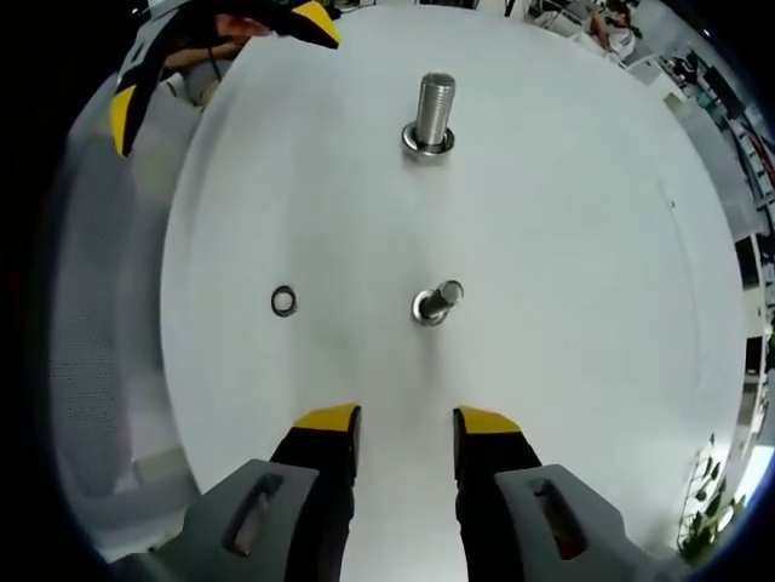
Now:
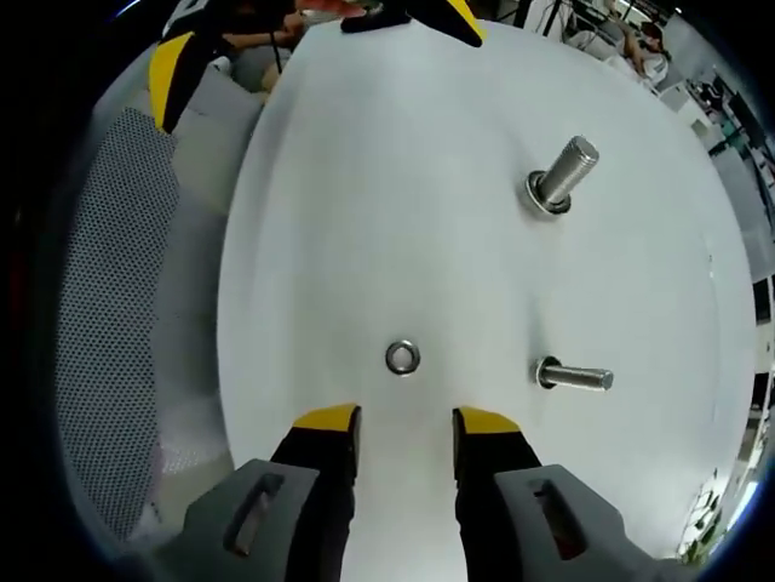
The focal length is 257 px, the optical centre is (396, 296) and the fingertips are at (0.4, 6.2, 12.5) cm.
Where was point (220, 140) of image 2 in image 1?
[169, 149]
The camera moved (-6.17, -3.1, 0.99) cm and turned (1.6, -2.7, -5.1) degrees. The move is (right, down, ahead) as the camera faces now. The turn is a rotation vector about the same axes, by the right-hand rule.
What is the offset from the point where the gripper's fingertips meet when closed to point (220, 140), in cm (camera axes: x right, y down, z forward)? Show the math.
Same point in image 1: (169, 149)
Lens distortion: too large to triangulate
Depth by eye: about 16.0 cm
Right of the camera: about -16.0 cm
Down from the camera: about -14.3 cm
From the fingertips = (right, down, depth) - fingertips = (-16.0, -14.3, 16.0) - (0.4, 6.2, 12.5) = (-16.4, -20.5, 3.5) cm
Between the fingers? no
